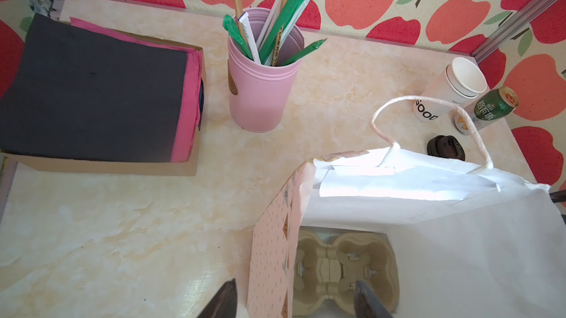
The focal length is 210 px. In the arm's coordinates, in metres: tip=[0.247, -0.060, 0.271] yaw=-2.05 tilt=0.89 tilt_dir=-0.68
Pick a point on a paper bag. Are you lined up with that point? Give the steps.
Paper bag: at (498, 298)
Spot straight below the gripper: (280, 285)
Gap right in the image ≈ 0.226 m
Gap up in the image ≈ -0.020 m
Image right, in the arm's axes = (cos(yaw), sin(yaw)) = (cos(-2.05), sin(-2.05)) = (-0.461, -0.887)
Image up, in the arm's axes = (-sin(yaw), cos(yaw)) = (0.887, -0.461)
Move = gap right × image right + gap up × image up = 0.226 × (-0.461, -0.887) + (-0.020) × (0.887, -0.461) = (-0.122, -0.191) m
Target = tip + move = (0.247, -0.060) + (-0.122, -0.191) = (0.125, -0.251) m
Length of the move = √((-0.122)² + (-0.191)²) = 0.227 m
Lined up (within 0.02 m)? 0.227 ≥ 0.02, so no
